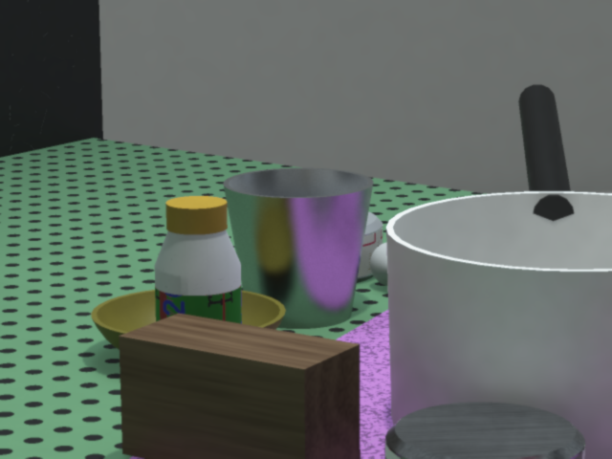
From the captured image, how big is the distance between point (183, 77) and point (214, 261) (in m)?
3.64

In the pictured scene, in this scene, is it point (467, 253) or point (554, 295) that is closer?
point (554, 295)

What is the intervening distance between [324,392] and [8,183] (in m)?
0.72

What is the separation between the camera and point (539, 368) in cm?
91.0

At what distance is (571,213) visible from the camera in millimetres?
1059

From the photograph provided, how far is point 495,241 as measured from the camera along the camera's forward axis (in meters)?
1.06

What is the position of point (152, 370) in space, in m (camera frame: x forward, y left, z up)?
(0.933, 0.070, -0.064)

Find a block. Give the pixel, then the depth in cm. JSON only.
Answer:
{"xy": [237, 392], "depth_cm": 90.9}

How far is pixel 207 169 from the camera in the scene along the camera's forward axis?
63.92 inches

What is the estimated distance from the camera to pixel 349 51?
4723 mm

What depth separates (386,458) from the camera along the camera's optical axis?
87.1 cm

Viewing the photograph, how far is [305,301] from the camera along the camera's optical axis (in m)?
1.16

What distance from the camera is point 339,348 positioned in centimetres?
91.7

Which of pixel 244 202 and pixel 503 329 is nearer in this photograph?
pixel 503 329

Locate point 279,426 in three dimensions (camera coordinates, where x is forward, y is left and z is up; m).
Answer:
(0.900, 0.012, -0.086)

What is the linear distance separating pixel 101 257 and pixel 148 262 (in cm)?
3.5

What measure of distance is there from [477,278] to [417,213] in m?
0.12

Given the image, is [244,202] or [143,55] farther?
[143,55]
